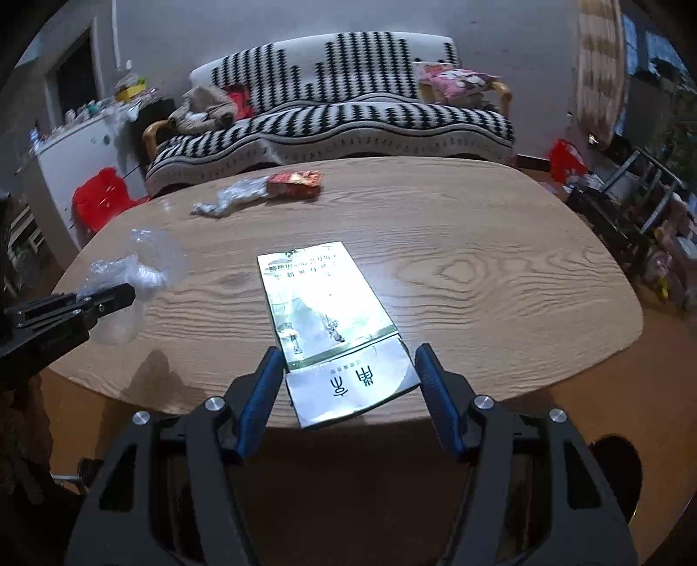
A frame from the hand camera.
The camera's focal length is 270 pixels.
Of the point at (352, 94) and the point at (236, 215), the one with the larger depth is the point at (352, 94).
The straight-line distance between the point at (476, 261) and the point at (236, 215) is 371 millimeters.
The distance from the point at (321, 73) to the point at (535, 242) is 1409 millimeters.
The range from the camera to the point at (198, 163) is 894 millimeters.
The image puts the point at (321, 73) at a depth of 1107 millimeters.
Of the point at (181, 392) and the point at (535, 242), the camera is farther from the point at (535, 242).
